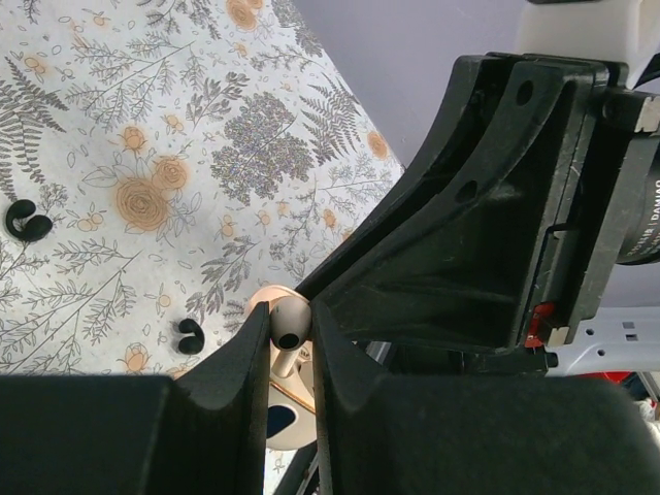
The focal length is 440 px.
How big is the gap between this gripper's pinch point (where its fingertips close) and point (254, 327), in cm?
3.5

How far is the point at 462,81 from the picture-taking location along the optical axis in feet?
0.554

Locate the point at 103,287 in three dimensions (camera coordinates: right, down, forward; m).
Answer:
(-0.156, 0.027, 0.293)

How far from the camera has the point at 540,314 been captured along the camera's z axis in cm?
16.7

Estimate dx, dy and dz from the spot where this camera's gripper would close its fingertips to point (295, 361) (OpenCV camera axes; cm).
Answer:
(0.0, 2.0, 0.7)

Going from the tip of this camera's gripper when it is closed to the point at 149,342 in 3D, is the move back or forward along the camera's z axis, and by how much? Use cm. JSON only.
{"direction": "forward", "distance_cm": 15.6}

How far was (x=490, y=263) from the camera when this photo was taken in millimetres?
165

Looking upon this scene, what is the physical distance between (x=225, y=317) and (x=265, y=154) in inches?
7.05

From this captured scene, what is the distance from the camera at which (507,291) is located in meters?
0.162

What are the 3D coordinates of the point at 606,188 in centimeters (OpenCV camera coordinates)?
(8.5, -1.8, 14.1)

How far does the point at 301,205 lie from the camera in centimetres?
46.4

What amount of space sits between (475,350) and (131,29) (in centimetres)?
38.3

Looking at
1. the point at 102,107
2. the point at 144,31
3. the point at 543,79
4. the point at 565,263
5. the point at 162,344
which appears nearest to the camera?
the point at 543,79

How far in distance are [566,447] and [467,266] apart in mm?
139

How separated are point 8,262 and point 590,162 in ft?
0.990

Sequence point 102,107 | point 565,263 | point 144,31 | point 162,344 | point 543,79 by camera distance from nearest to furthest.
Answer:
1. point 543,79
2. point 565,263
3. point 162,344
4. point 102,107
5. point 144,31

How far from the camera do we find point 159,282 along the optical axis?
1.061ft

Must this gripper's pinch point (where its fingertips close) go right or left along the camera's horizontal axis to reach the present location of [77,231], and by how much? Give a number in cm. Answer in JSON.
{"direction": "left", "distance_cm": 16.0}

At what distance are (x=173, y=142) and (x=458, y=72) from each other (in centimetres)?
27.2

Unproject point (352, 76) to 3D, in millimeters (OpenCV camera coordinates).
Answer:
(31, -249, 651)

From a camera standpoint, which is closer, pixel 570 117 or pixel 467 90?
pixel 570 117

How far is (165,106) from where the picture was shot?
14.83 inches

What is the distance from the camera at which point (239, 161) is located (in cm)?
42.0

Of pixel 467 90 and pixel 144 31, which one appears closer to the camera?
pixel 467 90

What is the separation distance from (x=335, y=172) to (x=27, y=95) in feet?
1.045

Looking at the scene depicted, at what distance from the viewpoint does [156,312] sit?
314 millimetres

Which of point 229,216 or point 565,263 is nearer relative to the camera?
point 565,263
